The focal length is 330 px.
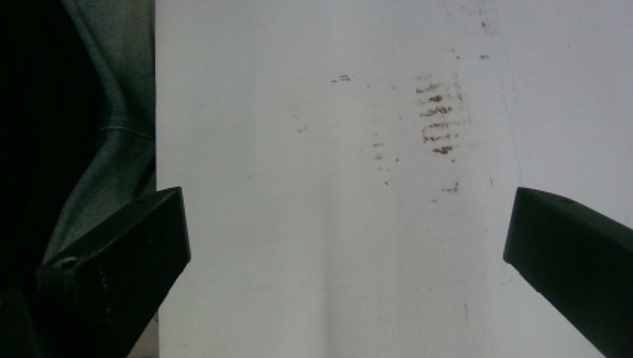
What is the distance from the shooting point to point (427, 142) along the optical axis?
0.272 m

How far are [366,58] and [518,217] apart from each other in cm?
22.5

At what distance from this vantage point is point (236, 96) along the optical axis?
0.903ft

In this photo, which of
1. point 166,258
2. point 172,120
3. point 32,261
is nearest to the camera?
point 166,258

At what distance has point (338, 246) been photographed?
10.10 inches

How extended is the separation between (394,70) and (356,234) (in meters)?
0.145

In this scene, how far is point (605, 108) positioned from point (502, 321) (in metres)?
0.204

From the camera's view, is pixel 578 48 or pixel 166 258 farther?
pixel 578 48

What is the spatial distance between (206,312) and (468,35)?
321 millimetres

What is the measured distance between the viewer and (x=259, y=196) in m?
0.262

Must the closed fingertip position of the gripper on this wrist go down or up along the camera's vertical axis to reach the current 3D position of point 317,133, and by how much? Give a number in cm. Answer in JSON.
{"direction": "up", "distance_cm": 4.4}

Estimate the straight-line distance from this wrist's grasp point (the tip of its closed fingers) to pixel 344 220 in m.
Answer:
0.151

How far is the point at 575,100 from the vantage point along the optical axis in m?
0.280

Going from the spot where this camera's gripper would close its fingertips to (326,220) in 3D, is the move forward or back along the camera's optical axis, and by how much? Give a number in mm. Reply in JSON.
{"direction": "forward", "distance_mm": 148}

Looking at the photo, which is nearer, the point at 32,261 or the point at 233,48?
the point at 233,48

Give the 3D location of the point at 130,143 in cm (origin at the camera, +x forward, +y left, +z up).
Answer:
(38.3, 22.0, 4.1)

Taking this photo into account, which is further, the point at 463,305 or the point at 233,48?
the point at 233,48

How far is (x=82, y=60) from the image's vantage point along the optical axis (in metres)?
0.361

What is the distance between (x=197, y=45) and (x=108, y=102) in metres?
0.167

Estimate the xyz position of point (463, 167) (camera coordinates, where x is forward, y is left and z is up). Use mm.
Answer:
(269, -123, 9)

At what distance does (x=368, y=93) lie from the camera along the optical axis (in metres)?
0.278

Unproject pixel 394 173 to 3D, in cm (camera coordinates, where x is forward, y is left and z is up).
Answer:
(26.7, -6.5, 0.4)

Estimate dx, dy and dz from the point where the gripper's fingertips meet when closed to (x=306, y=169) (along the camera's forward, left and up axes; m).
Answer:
(0.154, 0.016, 0.014)

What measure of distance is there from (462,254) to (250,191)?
0.177m

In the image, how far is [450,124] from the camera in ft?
0.901

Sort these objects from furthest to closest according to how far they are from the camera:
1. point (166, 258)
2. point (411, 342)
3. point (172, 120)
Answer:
point (172, 120) → point (411, 342) → point (166, 258)

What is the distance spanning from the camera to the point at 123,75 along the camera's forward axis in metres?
0.387
